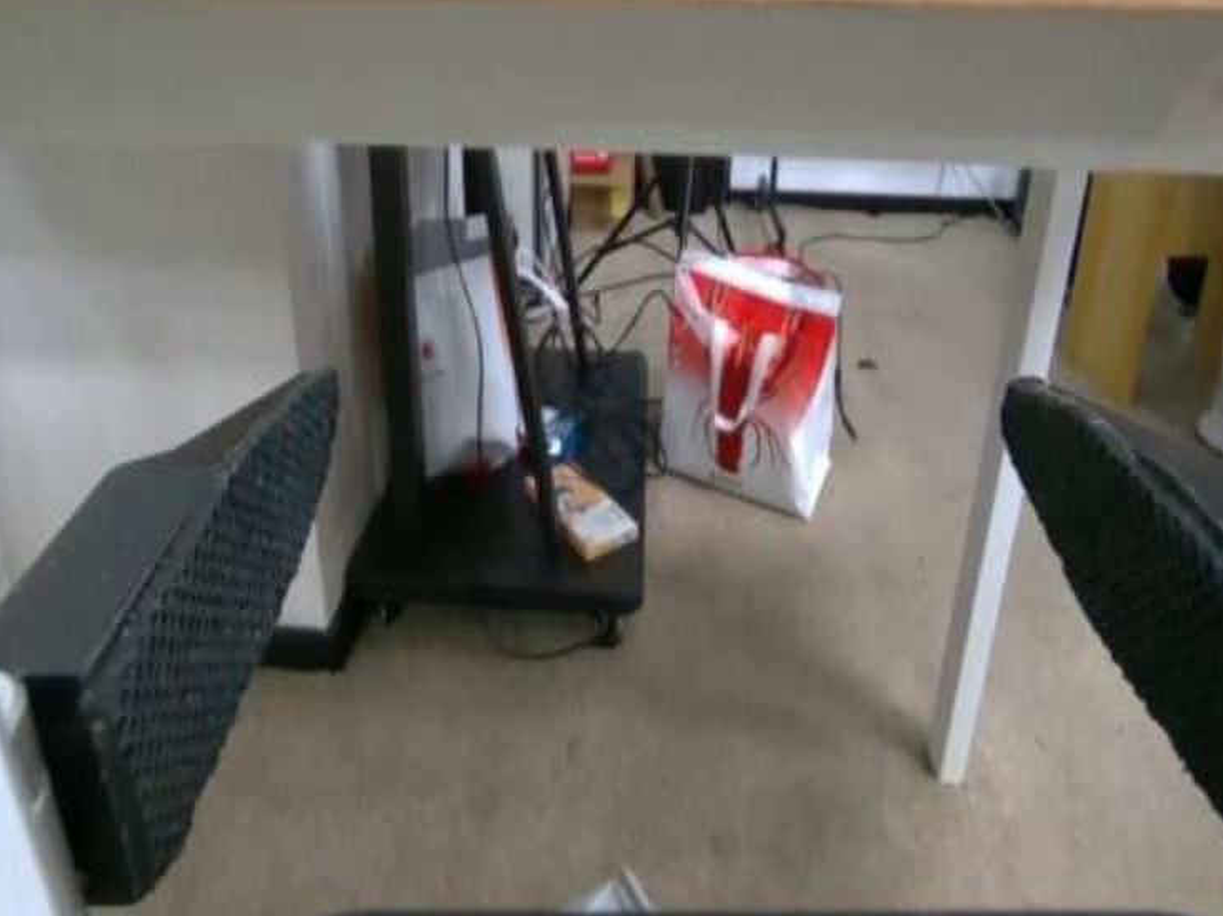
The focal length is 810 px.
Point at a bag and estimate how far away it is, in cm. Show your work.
Pixel: (753, 342)
Edge pixels: (667, 376), (833, 390)
Span in the image = sqrt((833 - 667)^2 + (390 - 376)^2) = 167 px
Real span: about 28.0 cm
Depth = focal length * real span / span in the image = 810 * 28.0 / 167 = 135.8 cm
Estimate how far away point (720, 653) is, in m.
1.122
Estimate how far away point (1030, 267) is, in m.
0.770
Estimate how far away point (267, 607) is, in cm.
9.5
